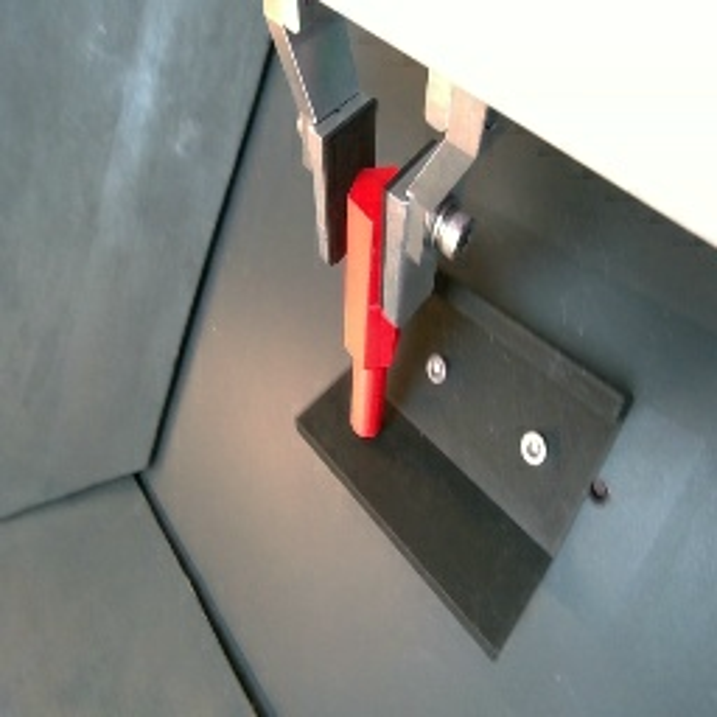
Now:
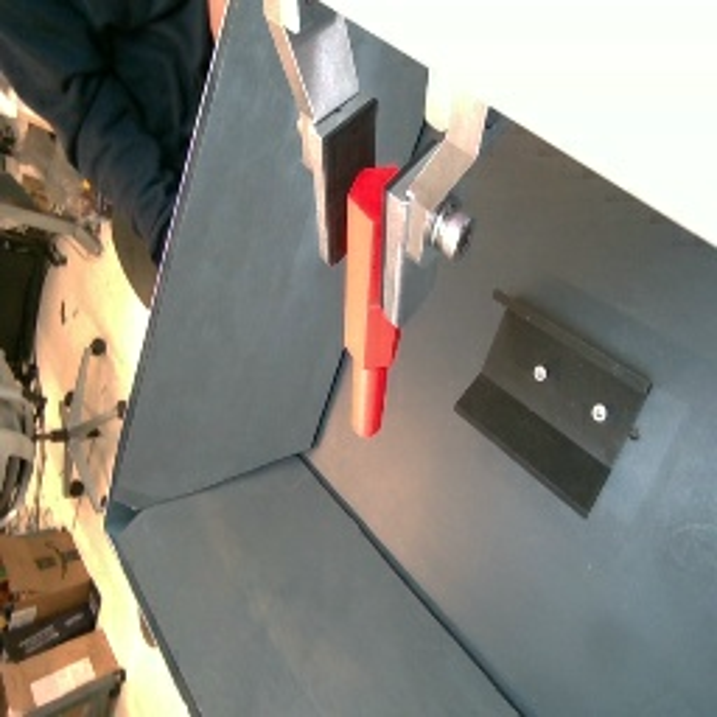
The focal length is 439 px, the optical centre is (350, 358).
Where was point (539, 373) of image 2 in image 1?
[434, 369]
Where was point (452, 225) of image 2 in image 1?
moved
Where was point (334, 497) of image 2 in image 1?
[174, 540]
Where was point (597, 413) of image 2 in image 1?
[530, 449]
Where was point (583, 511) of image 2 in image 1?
[491, 648]
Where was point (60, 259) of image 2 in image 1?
hidden
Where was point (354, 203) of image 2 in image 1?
moved
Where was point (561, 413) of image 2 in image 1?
[471, 443]
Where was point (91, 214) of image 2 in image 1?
hidden
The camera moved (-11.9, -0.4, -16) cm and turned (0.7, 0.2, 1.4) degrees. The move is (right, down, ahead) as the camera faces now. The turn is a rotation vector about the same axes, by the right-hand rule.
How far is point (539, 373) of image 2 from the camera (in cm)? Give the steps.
In image 1: (434, 369)
Lens distortion: small
Without the rotation = (434, 369) rotated by (-0.7, -0.2, -1.4) degrees = (433, 372)
Shift in x = 433 − 539 = -106 px
Pixels from centre = 433 − 350 = 83 px
Depth = (focal length × move right − pixels from centre × move ahead) / shift = (439 × (-11.9) − 83 × (-16)) / (-106) = (-5224.1 − (-1328)) / (-106) = -3896.1 / (-106) = 36.8 cm
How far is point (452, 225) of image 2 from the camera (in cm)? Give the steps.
In image 1: it moved, so can't triangulate
Depth ≈ 11.0 cm
